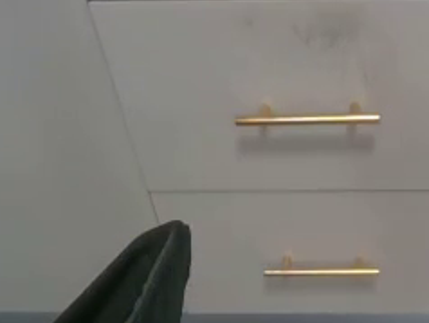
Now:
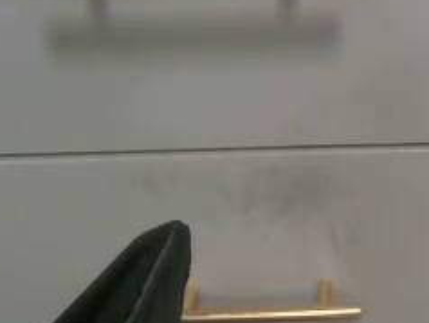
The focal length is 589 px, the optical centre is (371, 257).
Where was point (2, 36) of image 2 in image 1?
out of view
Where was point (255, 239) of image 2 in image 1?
[311, 65]
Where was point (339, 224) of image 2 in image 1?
[367, 56]
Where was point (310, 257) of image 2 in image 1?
[346, 82]
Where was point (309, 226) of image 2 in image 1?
[347, 56]
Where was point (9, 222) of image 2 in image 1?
[158, 45]
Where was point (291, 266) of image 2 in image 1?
[333, 89]
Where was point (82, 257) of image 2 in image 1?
[198, 75]
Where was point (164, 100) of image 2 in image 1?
out of view
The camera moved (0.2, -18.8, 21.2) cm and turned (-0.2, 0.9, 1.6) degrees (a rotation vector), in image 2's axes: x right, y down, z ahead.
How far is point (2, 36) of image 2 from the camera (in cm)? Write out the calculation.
Same point in image 1: out of view, so can't triangulate
Depth ≈ 29.1 cm
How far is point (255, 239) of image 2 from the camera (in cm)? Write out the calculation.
Same point in image 1: (311, 65)
Lens distortion: small
Without the rotation = (311, 65) rotated by (0.2, -0.9, -1.6) degrees = (296, 64)
Parallax in y = 64 − 239 = -175 px
Pixels from centre = 64 − 257 = -193 px
Depth = (focal length × move down − pixels from centre × move ahead) ÷ parallax = (589 × (-18.8) − (-193) × 21.2) ÷ (-175) = (-11073.2 − (-4091.6)) ÷ (-175) = -6981.6 ÷ (-175) = 39.9 cm
